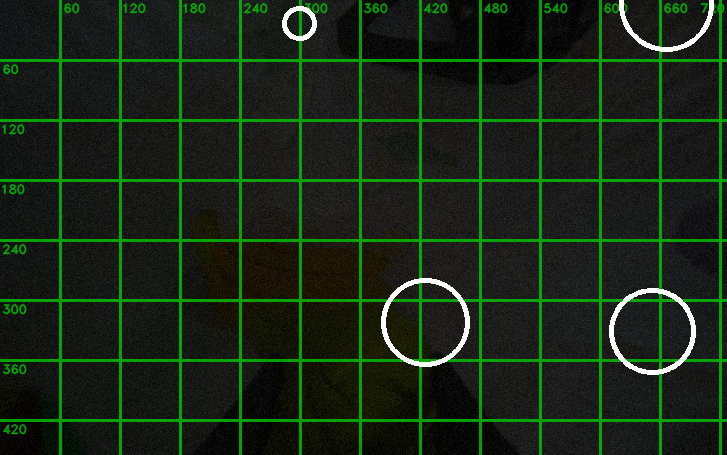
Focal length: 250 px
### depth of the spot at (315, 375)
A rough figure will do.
Approx. 8 centimeters.

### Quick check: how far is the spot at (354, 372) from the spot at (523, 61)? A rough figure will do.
Approx. 12 centimeters.

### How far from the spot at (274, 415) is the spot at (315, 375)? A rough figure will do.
Approx. 2 centimeters.

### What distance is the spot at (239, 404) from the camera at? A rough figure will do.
Approx. 7 centimeters.

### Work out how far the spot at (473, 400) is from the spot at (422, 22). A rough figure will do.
Approx. 14 centimeters.

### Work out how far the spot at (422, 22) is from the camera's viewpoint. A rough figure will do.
Approx. 12 centimeters.

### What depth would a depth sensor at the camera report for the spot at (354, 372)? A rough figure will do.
Approx. 8 centimeters.

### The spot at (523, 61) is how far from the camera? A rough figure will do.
Approx. 9 centimeters.

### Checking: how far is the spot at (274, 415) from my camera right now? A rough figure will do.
Approx. 8 centimeters.

